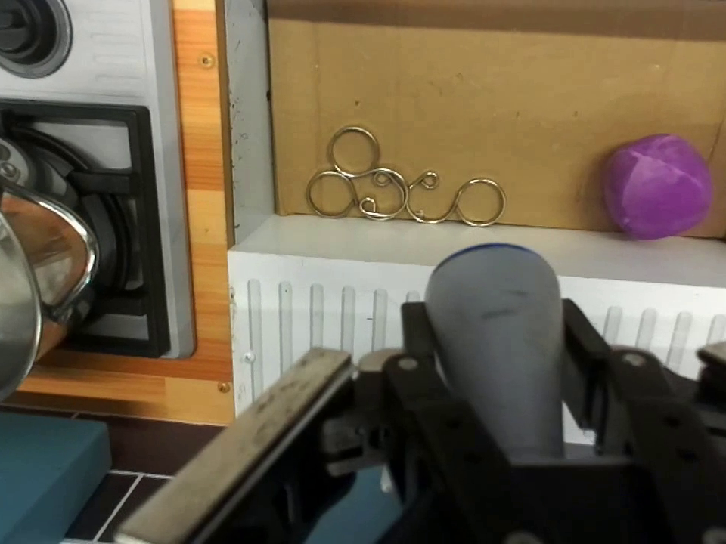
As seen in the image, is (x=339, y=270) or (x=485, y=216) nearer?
(x=339, y=270)

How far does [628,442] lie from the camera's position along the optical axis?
9.3 centimetres

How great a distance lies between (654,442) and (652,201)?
28.2 cm

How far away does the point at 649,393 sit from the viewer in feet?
0.349

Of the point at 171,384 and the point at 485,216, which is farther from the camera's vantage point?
the point at 485,216

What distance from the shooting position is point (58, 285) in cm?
25.7

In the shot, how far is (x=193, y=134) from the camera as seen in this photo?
0.995ft

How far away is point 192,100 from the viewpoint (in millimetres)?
297

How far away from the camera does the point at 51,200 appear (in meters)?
0.263

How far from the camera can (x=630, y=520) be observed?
81 millimetres

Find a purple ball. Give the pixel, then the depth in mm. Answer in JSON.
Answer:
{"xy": [656, 187], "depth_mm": 326}

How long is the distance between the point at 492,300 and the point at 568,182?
0.904 ft

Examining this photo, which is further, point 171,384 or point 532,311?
point 171,384

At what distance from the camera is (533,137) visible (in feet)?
1.227

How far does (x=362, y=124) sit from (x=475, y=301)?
10.49 inches

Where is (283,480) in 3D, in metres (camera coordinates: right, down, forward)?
(-0.014, 0.036, 0.096)

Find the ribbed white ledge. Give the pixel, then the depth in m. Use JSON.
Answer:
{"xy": [314, 324], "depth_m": 0.335}

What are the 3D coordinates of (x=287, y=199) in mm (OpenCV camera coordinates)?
(-55, -53, 410)

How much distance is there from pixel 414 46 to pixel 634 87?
0.475 feet
